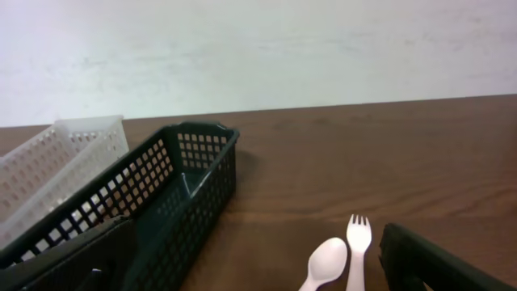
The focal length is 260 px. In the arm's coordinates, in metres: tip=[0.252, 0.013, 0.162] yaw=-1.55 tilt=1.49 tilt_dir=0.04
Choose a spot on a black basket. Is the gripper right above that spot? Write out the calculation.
Black basket: pixel (153, 201)
Going straight down, the gripper lands: below the picture
Offset right in the picture ≈ -0.173 m
Offset up in the picture ≈ 0.218 m
Picture right, in the arm's axes = (cos(yaw), sin(yaw)) = (cos(-1.55), sin(-1.55)) = (0.021, -1.000)
Picture up, in the arm's axes = (-sin(yaw), cos(yaw)) = (1.000, 0.021)
Move = offset right × picture right + offset up × picture up = -0.173 × (0.021, -1.000) + 0.218 × (1.000, 0.021) = (0.214, 0.178) m
Target = tip + move = (0.252, 0.013) + (0.214, 0.178) = (0.466, 0.191) m
Distance to move = √(0.214² + 0.178²) = 0.278 m
Lined up (within 0.02 m)? 0.278 ≥ 0.02, so no
